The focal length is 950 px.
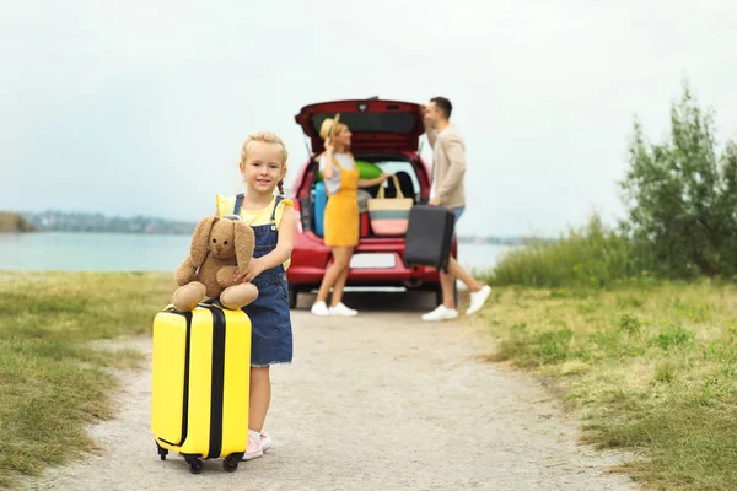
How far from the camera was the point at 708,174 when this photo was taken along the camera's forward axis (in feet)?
45.8

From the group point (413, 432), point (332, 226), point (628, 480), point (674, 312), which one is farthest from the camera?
point (332, 226)

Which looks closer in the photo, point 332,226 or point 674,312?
point 674,312

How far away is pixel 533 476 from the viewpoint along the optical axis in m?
4.34

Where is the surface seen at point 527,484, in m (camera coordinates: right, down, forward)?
(0.71, 1.06, 4.21)

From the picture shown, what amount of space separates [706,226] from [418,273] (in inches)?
227

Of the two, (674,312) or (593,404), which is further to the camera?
(674,312)

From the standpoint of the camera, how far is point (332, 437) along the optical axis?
5086mm

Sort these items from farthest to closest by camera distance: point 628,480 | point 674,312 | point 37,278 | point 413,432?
point 37,278 → point 674,312 → point 413,432 → point 628,480

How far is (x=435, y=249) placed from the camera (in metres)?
10.0

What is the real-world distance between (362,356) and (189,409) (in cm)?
363

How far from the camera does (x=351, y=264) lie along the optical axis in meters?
10.6

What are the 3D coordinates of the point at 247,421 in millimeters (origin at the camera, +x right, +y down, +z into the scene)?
(-559, 814, 4379)

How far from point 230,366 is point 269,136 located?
1130 millimetres

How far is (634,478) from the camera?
4.19 meters

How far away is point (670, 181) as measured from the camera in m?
13.9

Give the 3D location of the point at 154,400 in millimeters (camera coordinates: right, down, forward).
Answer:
(-991, 719, 4387)

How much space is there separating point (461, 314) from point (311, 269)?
5.76 ft

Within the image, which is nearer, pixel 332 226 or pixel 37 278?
pixel 332 226

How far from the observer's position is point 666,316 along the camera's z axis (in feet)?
28.7

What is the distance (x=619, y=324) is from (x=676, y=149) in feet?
22.1

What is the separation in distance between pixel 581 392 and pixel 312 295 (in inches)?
315

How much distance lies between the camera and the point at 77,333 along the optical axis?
8.02 meters
